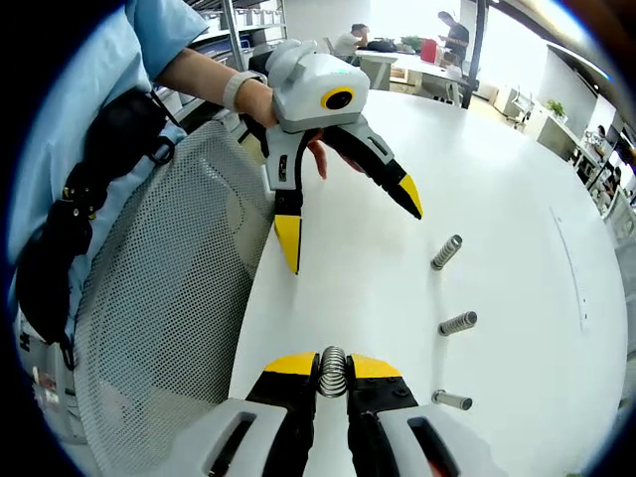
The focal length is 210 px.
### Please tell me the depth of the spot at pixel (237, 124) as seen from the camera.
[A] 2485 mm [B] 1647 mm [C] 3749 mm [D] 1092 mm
[B]

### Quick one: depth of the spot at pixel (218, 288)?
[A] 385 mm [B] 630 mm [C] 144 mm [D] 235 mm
[D]

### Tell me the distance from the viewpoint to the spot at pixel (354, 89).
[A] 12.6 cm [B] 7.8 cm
[A]

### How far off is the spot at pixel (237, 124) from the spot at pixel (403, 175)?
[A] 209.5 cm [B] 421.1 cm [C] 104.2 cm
[A]

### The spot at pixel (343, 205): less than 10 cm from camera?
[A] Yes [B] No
[B]

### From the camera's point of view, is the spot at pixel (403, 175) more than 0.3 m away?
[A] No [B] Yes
[A]

